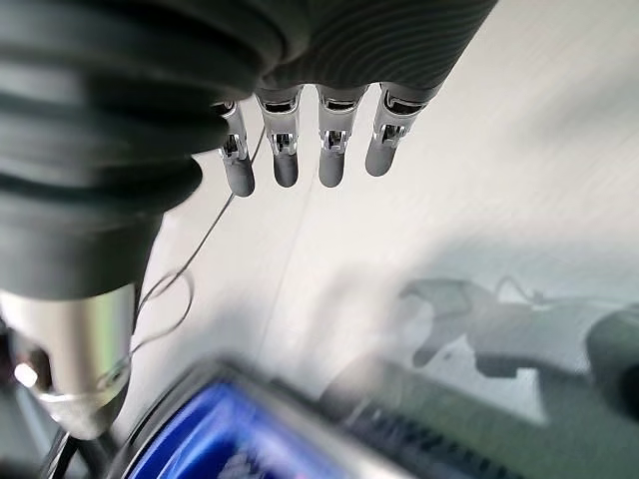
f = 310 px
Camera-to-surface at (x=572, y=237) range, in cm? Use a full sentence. Seen from the camera, the surface at (x=572, y=237) lies at a depth of 36.1 centimetres.
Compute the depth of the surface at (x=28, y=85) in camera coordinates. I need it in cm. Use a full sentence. The surface at (x=28, y=85) sits 3.8 centimetres from the camera.
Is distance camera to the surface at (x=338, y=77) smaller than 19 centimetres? Yep.
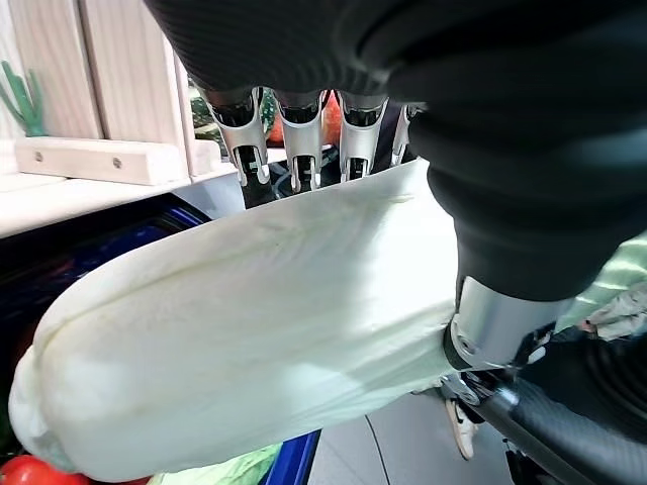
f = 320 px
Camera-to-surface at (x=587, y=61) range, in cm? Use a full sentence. Seen from the camera, the surface at (x=587, y=61) lies at a depth of 3.7 centimetres.
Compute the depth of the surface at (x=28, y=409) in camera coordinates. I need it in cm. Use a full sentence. The surface at (x=28, y=409) sits 9.5 centimetres from the camera.
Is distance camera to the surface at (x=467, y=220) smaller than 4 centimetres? Nope.
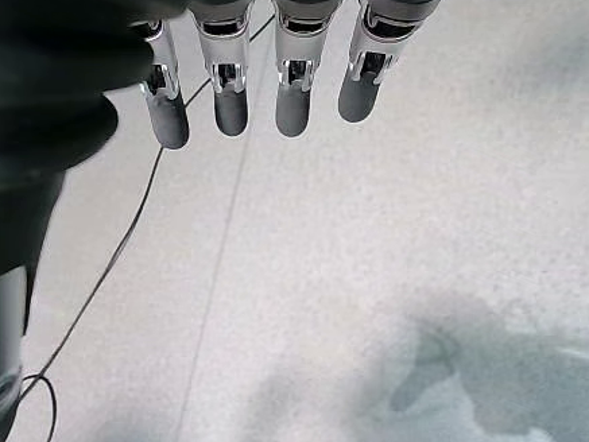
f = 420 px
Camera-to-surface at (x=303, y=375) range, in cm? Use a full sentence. Seen from the camera, the surface at (x=303, y=375) lies at a depth of 51.9 centimetres.
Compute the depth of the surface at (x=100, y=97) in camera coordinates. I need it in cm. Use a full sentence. The surface at (x=100, y=97) sits 5.6 centimetres from the camera.
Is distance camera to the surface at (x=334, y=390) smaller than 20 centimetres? Nope.
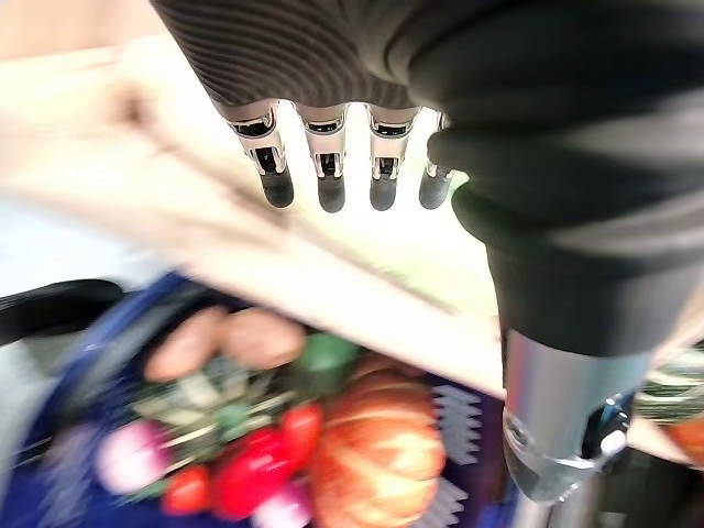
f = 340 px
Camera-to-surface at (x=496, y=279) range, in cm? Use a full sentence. Seen from the camera, the surface at (x=496, y=279) lies at a depth of 6.6 centimetres.
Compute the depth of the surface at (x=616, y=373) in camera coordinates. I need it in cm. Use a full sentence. The surface at (x=616, y=373) sits 6.0 centimetres from the camera.
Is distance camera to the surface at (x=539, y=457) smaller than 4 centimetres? Nope.
